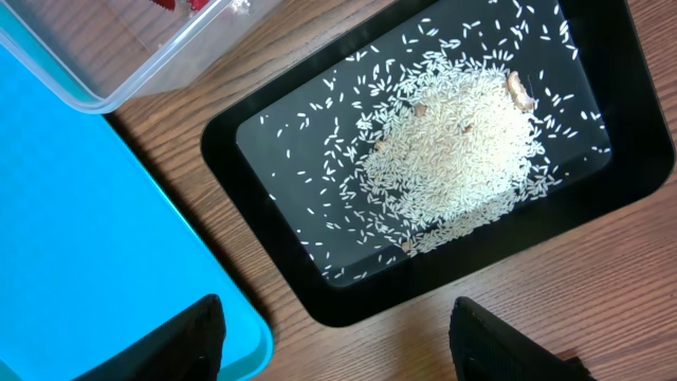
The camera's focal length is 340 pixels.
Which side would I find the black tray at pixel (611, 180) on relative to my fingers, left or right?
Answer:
right
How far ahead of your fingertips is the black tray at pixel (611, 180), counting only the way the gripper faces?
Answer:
16.5 cm
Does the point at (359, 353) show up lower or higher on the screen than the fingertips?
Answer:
lower
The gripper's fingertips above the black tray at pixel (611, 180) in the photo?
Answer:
no
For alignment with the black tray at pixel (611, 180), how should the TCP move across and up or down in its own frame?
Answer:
right 20.7 cm, down 2.9 cm
